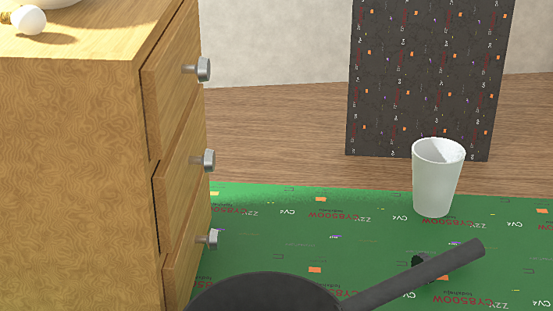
- depth of the bulb at (25, 19): 0.60 metres.
- farther-by point (472, 109) vs point (336, 306): 1.97 metres.
- the cup at (435, 176) z distance from camera: 0.92 metres.
- real distance the bulb at (25, 19) to the cup at (435, 176): 0.56 metres.
- more distant of point (177, 201) / point (512, 294): Point (512, 294).
